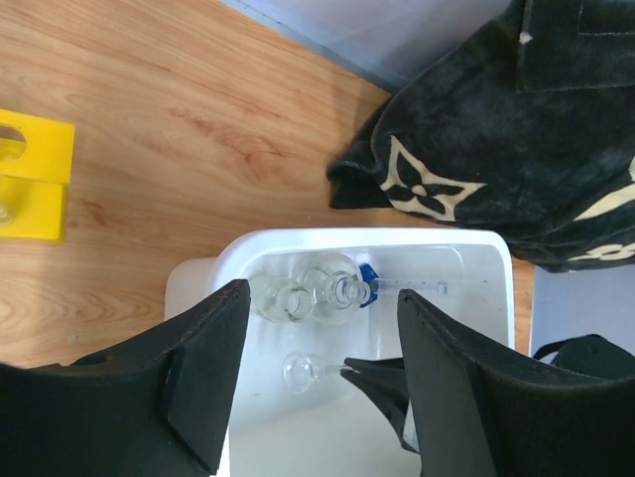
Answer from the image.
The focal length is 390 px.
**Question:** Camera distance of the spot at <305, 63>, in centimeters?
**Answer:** 47 cm.

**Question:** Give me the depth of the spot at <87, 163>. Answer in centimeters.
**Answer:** 33 cm.

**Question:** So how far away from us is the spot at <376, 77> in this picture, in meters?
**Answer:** 0.55 m.

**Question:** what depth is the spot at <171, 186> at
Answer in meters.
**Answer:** 0.37 m.

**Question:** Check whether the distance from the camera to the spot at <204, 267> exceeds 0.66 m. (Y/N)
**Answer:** N.

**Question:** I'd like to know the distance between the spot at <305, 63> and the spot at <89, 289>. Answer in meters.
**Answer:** 0.34 m.

